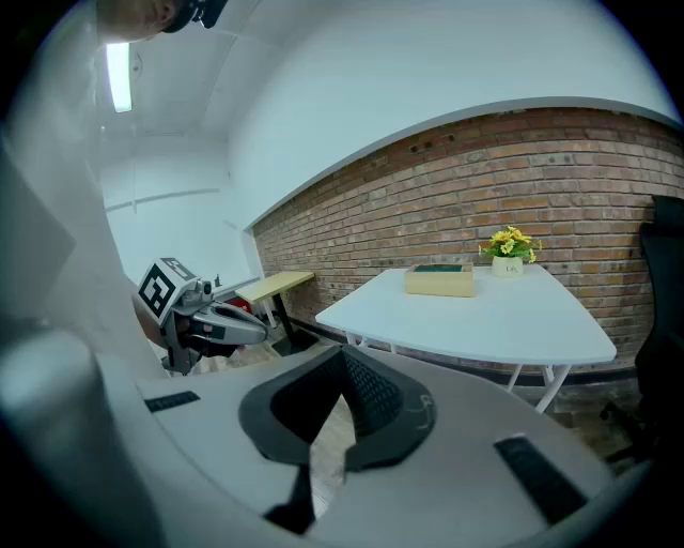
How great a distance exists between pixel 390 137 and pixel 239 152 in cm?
213.3

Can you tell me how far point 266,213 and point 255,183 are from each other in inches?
14.66

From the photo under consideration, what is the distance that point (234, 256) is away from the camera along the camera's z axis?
216.6 centimetres

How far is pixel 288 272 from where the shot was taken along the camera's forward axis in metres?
1.76

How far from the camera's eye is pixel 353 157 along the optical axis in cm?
81.0

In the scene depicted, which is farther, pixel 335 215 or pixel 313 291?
pixel 313 291

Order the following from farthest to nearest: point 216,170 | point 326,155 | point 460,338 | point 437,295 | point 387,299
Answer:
point 216,170, point 326,155, point 387,299, point 437,295, point 460,338

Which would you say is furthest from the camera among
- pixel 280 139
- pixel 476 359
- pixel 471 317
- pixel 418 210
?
pixel 280 139

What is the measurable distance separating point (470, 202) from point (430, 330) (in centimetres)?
63.7

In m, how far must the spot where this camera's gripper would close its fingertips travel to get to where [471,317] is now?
0.40

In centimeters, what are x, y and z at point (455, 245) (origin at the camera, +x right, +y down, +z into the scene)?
(54.7, -13.0, 69.1)

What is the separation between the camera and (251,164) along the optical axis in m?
1.50

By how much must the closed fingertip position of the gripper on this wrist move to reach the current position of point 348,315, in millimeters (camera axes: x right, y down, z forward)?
(26, 86, 410)

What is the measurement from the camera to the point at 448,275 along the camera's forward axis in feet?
1.48

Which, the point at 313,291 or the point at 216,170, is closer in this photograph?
the point at 313,291

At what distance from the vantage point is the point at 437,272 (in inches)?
18.54

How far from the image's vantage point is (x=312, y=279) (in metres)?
1.54

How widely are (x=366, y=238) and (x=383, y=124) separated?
64.2 cm

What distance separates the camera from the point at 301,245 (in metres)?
1.50

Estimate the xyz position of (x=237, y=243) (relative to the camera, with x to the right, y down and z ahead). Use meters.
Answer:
(-1.602, -0.438, 2.194)

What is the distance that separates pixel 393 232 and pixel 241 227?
2278mm

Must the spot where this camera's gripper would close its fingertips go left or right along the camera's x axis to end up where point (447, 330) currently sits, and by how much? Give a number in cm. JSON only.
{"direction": "right", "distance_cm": 24.5}

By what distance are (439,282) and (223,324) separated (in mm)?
551

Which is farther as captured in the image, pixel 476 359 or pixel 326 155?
pixel 326 155

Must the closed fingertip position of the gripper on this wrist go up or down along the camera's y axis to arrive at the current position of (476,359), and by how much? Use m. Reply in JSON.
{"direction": "down", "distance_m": 0.110}

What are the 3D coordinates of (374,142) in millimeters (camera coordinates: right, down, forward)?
(155, -638, 668)

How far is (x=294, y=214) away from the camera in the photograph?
144.7 centimetres
